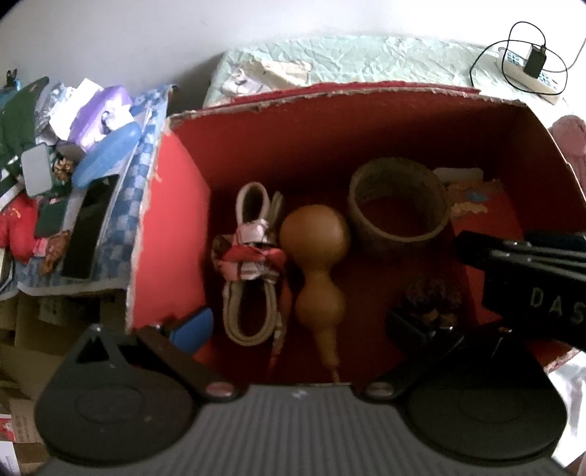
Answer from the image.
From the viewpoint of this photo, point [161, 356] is 0.07 meters away.
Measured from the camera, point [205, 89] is 0.54 meters away.
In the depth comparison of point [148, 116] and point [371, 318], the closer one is point [371, 318].
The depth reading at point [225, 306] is 0.20 meters.
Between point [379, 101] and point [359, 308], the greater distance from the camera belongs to point [359, 308].
